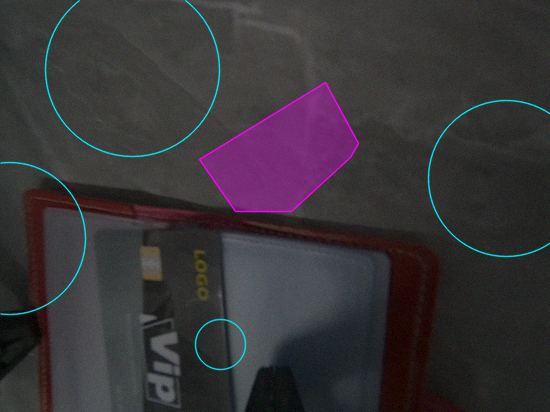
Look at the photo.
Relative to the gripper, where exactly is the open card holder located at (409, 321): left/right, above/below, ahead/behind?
3.9 centimetres right, 2.2 centimetres up, 0.2 centimetres forward
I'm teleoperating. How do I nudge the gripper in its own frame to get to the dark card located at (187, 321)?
2.7 centimetres left, 0.5 centimetres up, 1.8 centimetres forward
